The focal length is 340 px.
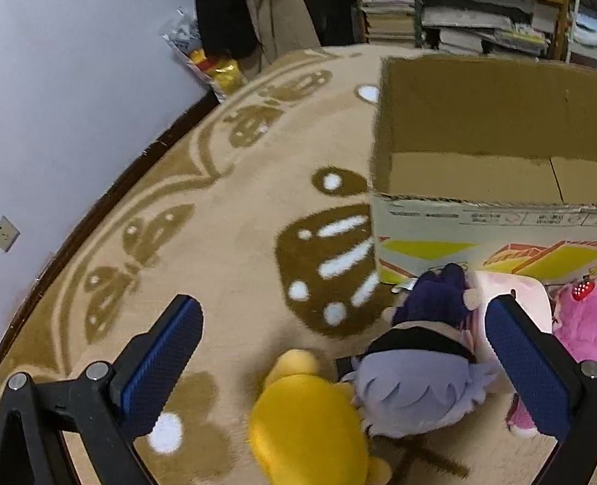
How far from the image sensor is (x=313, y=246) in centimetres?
27.9

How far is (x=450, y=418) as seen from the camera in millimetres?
133

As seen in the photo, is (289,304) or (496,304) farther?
(289,304)

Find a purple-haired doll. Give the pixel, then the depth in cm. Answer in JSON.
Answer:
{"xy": [420, 385], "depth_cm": 13.9}

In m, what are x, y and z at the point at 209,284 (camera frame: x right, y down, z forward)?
(-0.078, 0.037, 0.286)

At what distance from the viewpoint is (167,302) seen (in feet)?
0.932

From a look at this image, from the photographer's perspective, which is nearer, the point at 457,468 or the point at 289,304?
the point at 457,468

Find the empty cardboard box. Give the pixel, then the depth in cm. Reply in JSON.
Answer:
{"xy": [529, 222], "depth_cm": 14.6}

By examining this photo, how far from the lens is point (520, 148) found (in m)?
0.260

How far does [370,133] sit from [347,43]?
3.049ft

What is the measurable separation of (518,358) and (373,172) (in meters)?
0.116

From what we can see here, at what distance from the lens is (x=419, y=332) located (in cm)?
16.1

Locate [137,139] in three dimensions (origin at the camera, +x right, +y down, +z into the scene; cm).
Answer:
(-59.1, -34.7, 107.6)

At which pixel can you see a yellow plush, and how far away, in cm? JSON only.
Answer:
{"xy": [308, 440], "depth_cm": 16.2}

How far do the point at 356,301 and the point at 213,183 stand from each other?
7.93 inches

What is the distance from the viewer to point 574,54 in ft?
2.079

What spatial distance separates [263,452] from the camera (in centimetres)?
17.7

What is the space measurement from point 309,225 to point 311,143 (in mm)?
107

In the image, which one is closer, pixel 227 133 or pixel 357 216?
pixel 357 216

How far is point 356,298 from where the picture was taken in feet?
0.826
